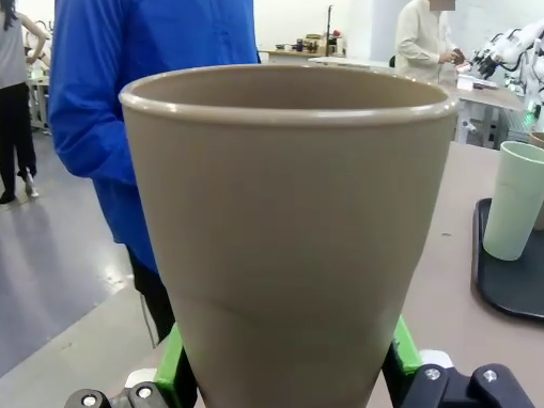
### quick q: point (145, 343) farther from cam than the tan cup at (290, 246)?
yes

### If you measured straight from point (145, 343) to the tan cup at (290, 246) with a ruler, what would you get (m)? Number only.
1.575

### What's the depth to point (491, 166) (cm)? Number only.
84.4

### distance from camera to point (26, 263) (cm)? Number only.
186.2

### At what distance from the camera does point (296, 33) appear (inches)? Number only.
183.4

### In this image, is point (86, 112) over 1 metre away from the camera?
no

